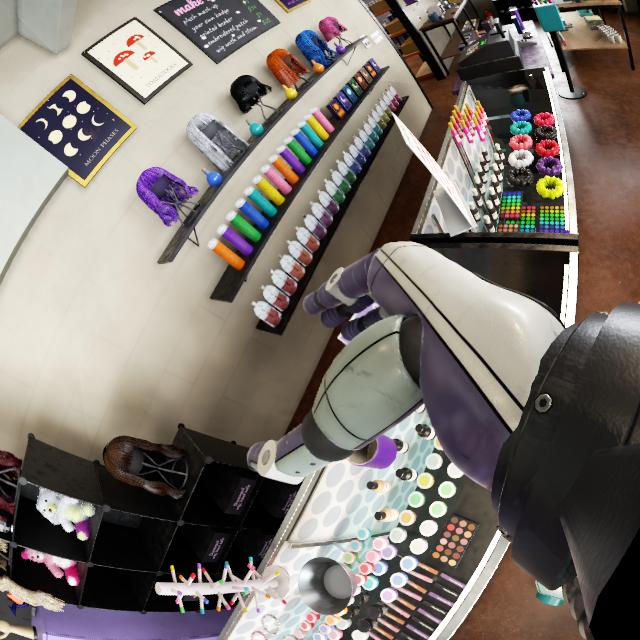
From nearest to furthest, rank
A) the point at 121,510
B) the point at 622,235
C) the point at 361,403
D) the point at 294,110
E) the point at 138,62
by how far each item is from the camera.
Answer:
the point at 361,403 < the point at 121,510 < the point at 138,62 < the point at 622,235 < the point at 294,110

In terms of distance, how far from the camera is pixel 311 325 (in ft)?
7.157

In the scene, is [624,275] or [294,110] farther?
[294,110]

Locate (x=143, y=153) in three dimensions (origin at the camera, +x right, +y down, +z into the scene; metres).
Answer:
(-0.906, -0.855, 1.244)

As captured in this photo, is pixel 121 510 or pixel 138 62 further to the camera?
pixel 138 62

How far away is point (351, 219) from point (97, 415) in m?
2.183

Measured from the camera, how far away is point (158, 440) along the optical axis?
1487 mm

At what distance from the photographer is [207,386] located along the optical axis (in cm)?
168.2

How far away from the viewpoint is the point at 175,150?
1358 millimetres

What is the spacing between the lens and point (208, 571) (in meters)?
1.065

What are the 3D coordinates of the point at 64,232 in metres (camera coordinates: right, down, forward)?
(-1.190, -0.408, 1.050)

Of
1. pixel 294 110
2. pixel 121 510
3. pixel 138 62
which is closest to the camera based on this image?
pixel 121 510

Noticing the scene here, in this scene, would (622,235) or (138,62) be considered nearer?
(138,62)

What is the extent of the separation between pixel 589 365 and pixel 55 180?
161.1 centimetres

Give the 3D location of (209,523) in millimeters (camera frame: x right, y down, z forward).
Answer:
(-474, 872, 1065)

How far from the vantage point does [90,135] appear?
101.2 centimetres

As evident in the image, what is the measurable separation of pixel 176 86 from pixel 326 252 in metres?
1.518

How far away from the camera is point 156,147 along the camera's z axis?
4.209 ft

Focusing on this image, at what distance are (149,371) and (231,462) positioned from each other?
686 mm

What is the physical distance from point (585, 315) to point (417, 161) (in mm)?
2257

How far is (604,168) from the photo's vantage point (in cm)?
136.2

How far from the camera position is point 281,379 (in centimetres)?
205.2

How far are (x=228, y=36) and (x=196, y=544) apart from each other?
9.674 ft
